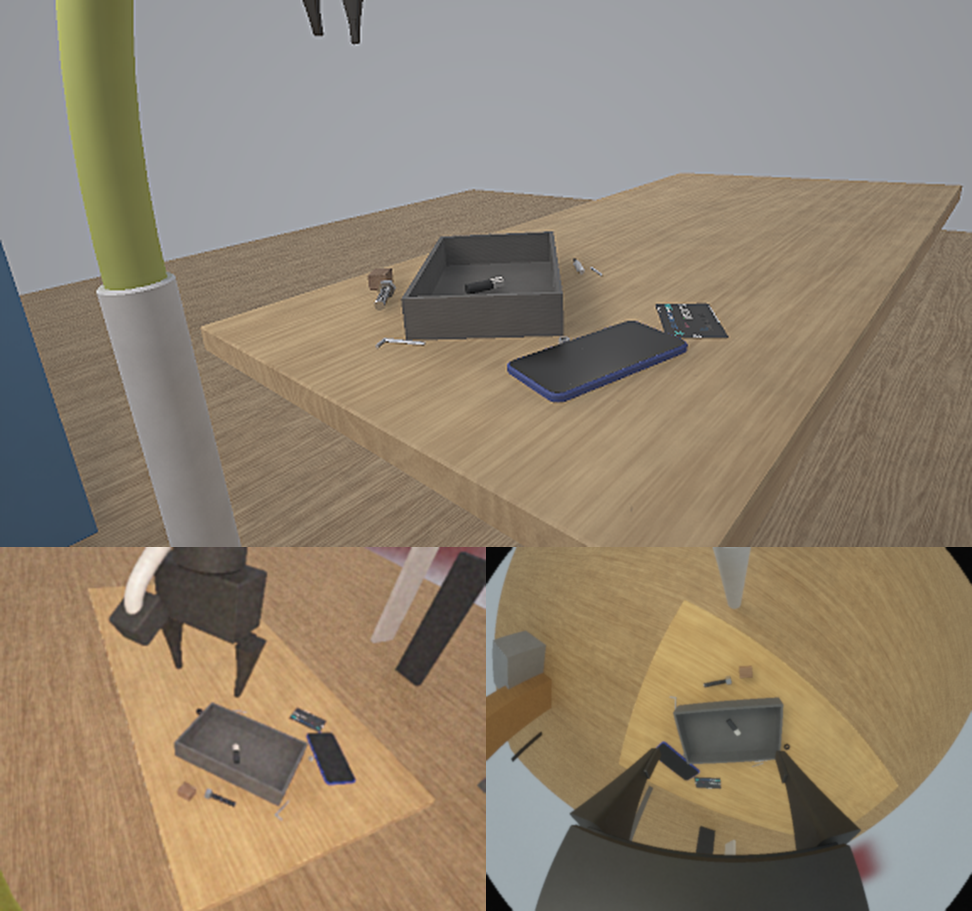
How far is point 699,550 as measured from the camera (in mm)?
760

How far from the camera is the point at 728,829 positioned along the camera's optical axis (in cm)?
237.3

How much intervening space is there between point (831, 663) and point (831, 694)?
0.26 m

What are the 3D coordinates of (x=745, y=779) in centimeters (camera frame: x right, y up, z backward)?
(5.2, -15.6, -53.4)

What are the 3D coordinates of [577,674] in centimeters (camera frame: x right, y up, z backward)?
(-150.0, 54.1, -122.2)

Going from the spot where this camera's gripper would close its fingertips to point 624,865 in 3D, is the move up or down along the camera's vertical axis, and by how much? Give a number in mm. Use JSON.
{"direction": "down", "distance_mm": 22}

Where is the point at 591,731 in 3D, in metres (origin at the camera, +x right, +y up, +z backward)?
(-1.560, -0.027, -1.554)

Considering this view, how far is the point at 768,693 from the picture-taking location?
1.292 ft

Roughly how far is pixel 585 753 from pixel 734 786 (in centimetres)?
221.4

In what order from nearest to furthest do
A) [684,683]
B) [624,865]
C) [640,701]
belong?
1. [624,865]
2. [684,683]
3. [640,701]

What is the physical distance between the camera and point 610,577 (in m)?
0.80

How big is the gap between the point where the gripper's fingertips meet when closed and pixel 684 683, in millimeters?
306

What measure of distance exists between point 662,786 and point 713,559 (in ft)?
4.58

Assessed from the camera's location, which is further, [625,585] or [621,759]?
[625,585]

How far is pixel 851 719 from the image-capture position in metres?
1.38

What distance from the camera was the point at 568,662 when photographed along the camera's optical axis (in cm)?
115.3

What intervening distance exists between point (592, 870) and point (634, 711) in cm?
46.3

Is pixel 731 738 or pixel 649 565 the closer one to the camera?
pixel 731 738

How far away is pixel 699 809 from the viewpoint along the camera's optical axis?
2.10 m

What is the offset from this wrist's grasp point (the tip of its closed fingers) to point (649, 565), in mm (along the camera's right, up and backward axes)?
(-585, 1230, -671)

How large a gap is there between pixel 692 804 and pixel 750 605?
2.18m

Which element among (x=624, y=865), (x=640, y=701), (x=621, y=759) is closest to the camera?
(x=624, y=865)

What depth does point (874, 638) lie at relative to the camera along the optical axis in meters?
0.98

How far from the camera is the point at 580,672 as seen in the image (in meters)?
1.21

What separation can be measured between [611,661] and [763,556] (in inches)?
56.91
